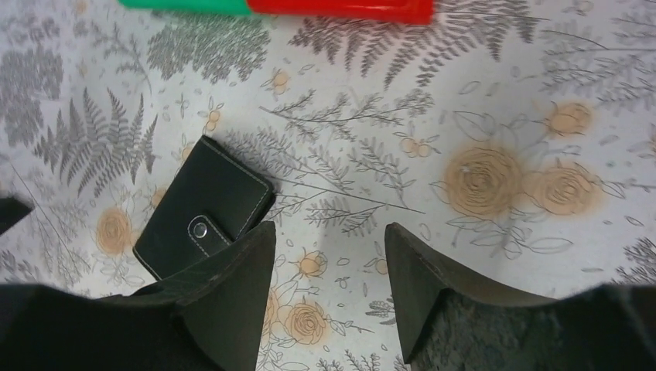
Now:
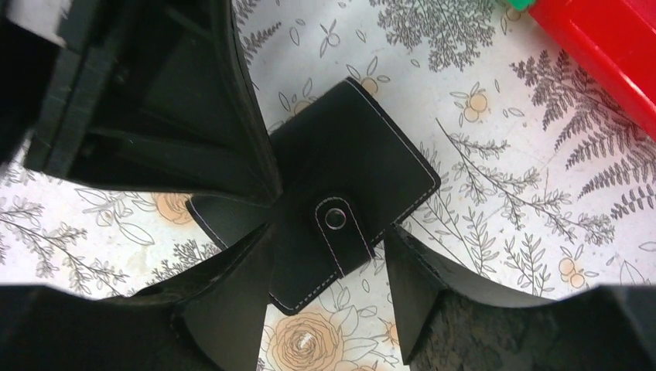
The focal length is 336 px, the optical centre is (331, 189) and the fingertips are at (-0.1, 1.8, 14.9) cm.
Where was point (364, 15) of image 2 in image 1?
[194, 80]
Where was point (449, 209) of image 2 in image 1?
[297, 157]
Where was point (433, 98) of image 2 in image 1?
[252, 96]
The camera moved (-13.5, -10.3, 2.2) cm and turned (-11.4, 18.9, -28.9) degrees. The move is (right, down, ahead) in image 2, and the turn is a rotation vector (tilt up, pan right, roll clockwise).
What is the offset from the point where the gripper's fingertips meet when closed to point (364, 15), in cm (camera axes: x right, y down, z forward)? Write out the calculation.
In image 1: (194, 80)
Lens distortion: small
With the camera's turn undone = (194, 80) rotated by (11.4, -18.9, 28.9) degrees = (137, -136)
Shift in x = 137 − 364 = -227 px
Pixels from centre = 137 − 331 = -194 px
Depth = (focal length × move right − pixels from centre × move ahead) / shift = (336 × (-13.5) − (-194) × 2.2) / (-227) = (-4536 − (-426.8)) / (-227) = -4109.2 / (-227) = 18.1 cm
Right of the camera = (x − centre x) × depth / focal length = (364 − 331) × 18.1 / 336 = 1.8 cm
Down from the camera = (y − centre y) × depth / focal length = (15 − 189) × 18.1 / 336 = -9.4 cm
Offset = (right, down, depth) − fingertips = (1.8, -9.4, 18.1) − (-0.1, 1.8, 14.9) = (1.9, -11.2, 3.2) cm
Between the fingers? no
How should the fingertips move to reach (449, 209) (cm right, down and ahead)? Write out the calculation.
In image 1: (297, 157)
Lens distortion: small
With the camera's turn undone = (297, 157) rotated by (11.4, -18.9, 28.9) degrees = (219, 40)
Shift in x = 219 − 449 = -230 px
Pixels from centre = 219 − 331 = -112 px
Depth = (focal length × move right − pixels from centre × move ahead) / shift = (336 × (-13.5) − (-112) × 2.2) / (-230) = (-4536 − (-246.4)) / (-230) = -4289.6 / (-230) = 18.7 cm
Right of the camera = (x − centre x) × depth / focal length = (449 − 331) × 18.7 / 336 = 6.6 cm
Down from the camera = (y − centre y) × depth / focal length = (209 − 189) × 18.7 / 336 = 1.1 cm
Offset = (right, down, depth) − fingertips = (6.6, 1.1, 18.7) − (-0.1, 1.8, 14.9) = (6.7, -0.7, 3.8) cm
Between the fingers? no
